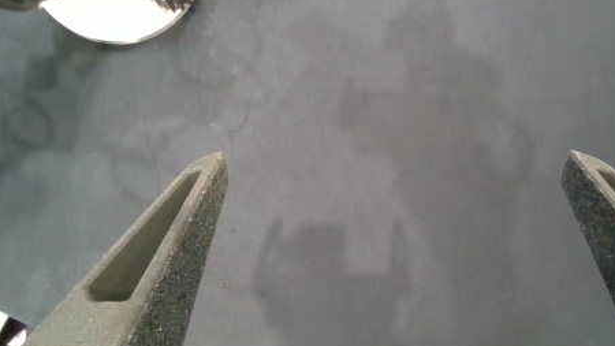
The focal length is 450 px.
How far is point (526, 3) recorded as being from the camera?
1.293ft

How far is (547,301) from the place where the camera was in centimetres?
37.3

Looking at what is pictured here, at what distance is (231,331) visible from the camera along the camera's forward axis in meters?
0.378

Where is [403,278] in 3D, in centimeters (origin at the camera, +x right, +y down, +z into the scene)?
(8.4, 9.2, 37.8)

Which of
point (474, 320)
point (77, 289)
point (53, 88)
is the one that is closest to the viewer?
point (77, 289)

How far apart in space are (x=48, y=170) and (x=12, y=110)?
0.059 m

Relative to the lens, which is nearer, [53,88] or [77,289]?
[77,289]

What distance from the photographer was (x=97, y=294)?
0.277 ft

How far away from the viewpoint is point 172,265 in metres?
0.090

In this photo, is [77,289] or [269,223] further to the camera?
[269,223]

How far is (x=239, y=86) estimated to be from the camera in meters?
0.394

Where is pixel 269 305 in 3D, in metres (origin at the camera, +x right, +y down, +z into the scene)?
(-0.031, 0.113, 0.379)

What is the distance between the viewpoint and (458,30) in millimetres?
393

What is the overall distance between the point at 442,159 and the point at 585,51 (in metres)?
0.172

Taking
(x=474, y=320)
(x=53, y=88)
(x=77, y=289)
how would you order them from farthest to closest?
1. (x=53, y=88)
2. (x=474, y=320)
3. (x=77, y=289)

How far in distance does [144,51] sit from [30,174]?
0.139 m

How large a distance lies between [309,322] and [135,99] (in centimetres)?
24.0

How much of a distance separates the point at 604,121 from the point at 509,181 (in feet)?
0.357

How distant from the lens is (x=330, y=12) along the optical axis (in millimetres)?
398

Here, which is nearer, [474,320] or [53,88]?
[474,320]

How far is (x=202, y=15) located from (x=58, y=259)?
0.781 feet

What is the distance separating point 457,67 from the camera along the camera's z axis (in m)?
0.391

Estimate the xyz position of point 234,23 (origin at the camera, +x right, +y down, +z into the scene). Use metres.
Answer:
(-0.062, -0.130, 0.399)
